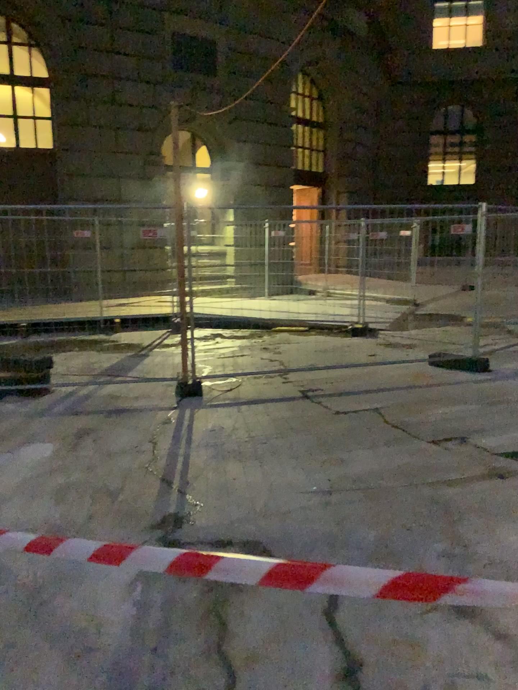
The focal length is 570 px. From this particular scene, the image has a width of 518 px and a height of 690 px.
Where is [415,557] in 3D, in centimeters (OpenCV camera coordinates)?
(78, 109, 285)

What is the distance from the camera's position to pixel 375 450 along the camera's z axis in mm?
4387

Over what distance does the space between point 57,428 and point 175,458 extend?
4.30 feet

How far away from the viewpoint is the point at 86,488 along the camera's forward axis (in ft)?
12.2

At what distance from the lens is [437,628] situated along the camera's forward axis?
2.28m

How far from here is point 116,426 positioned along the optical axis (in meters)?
4.97

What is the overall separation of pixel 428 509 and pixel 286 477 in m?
0.96

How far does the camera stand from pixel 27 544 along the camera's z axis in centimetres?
126

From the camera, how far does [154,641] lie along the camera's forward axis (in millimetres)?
2232

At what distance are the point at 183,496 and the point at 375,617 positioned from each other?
1.54m

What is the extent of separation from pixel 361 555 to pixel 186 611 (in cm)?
96

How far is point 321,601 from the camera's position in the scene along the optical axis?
2494 mm

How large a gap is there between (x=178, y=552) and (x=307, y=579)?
11.3 inches

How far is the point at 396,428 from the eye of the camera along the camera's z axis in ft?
16.2

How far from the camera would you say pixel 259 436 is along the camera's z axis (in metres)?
4.72

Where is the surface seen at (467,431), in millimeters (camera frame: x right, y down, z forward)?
(1735, 780, 4766)

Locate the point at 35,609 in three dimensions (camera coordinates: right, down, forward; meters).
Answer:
(-0.95, 1.16, 2.45)
